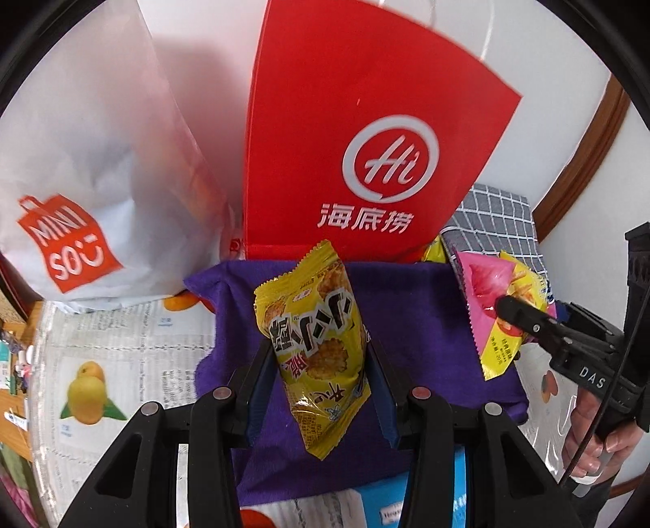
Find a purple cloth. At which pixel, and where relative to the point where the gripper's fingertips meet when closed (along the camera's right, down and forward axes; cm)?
(426, 325), offset (12.7, 1.7, 14.5)

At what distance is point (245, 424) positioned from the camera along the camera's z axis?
6.5 cm

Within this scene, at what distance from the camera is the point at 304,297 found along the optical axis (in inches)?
3.70

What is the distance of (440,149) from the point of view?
0.553 feet

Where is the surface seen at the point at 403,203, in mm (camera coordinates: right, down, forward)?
(77, -73, 215)

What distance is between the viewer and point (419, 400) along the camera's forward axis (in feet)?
0.224

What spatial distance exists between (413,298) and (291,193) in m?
0.194

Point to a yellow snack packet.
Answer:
(314, 345)

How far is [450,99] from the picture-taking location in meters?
0.130

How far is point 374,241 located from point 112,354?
11.56 inches

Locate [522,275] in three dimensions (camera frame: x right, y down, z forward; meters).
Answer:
(0.171, -0.005, 0.160)

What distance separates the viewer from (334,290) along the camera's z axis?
0.296 feet

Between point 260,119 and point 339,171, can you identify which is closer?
point 260,119

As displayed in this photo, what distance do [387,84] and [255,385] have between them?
180 mm

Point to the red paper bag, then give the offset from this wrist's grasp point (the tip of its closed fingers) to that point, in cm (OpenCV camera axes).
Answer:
[366, 142], offset (3.3, -13.5, 2.7)

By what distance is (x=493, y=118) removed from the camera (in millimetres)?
143

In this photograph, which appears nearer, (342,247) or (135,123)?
(135,123)

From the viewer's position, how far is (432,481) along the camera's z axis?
0.128 feet

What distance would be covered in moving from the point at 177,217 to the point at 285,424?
0.186 meters

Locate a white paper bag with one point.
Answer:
[101,182]

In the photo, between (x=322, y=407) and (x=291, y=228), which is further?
(x=291, y=228)
